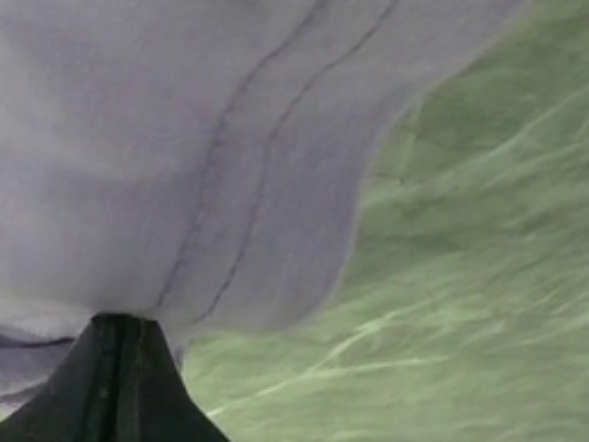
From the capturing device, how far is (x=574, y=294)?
16.8 centimetres

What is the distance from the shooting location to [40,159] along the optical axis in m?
0.108

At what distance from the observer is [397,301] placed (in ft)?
0.522

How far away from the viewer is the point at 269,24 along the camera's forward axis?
0.095 meters

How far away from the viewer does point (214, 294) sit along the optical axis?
136 millimetres

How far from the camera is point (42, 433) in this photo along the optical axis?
3.59 inches

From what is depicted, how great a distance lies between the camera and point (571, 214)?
14.2cm

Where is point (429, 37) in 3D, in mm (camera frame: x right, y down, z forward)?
(14, -19, 99)

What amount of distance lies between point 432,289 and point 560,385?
71 millimetres

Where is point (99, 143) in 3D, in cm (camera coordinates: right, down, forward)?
(-2.4, -0.9, 10.7)

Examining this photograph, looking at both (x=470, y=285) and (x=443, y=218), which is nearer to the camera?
(x=443, y=218)

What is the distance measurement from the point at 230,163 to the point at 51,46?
3.0cm

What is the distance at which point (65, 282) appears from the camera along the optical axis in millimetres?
130

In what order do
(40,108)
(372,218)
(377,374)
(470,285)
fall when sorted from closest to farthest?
(40,108) < (372,218) < (470,285) < (377,374)

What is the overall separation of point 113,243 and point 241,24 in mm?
43

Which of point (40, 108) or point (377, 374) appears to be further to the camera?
point (377, 374)

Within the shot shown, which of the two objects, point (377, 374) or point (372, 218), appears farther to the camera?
point (377, 374)

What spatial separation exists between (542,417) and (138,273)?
13.9 cm

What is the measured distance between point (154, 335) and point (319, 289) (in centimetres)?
2.8

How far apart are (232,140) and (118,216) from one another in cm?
2.0

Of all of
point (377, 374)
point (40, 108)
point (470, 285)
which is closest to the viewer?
point (40, 108)

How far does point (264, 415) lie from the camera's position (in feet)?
0.661

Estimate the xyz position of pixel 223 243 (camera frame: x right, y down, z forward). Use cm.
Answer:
(-1.0, 0.3, 12.8)
